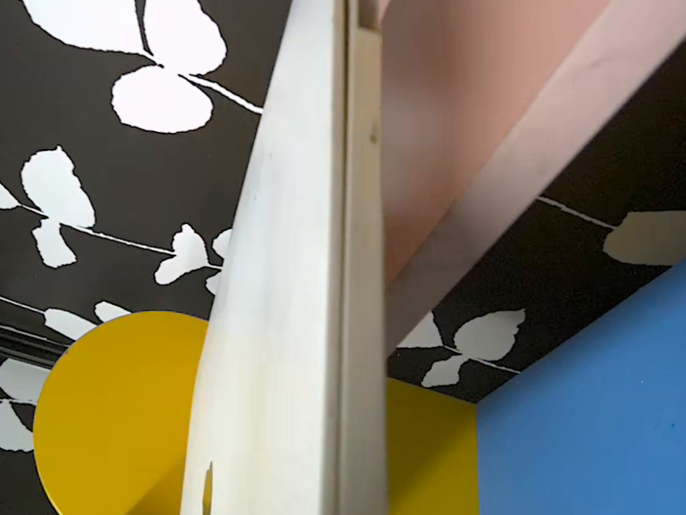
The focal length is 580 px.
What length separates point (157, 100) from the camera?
1.563 ft

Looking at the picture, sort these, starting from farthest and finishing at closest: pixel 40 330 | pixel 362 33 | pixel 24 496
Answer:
1. pixel 40 330
2. pixel 24 496
3. pixel 362 33

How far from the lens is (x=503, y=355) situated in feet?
2.323

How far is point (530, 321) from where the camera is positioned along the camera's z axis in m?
0.657

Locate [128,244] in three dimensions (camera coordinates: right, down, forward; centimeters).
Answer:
(-23.8, -1.1, 61.6)

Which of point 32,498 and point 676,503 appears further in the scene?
point 32,498

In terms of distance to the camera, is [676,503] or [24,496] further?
[24,496]

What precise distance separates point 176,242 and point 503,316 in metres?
0.366

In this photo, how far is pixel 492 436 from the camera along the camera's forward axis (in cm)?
55.0

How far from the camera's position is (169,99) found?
1.554 feet

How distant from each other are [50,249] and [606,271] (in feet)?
1.944

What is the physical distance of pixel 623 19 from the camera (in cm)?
8.5

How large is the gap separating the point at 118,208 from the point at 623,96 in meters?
0.557

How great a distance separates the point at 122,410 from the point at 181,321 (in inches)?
3.69

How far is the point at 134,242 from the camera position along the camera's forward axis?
0.615 meters

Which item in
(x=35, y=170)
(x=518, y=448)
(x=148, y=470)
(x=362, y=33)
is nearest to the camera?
(x=362, y=33)

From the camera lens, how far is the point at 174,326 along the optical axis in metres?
0.505

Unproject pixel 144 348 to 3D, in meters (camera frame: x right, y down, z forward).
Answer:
(-0.174, 0.075, 0.481)

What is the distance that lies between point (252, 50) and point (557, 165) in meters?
0.372

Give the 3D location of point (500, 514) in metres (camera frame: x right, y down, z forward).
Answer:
(0.135, 0.211, 0.499)

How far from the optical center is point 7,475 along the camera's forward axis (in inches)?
27.94
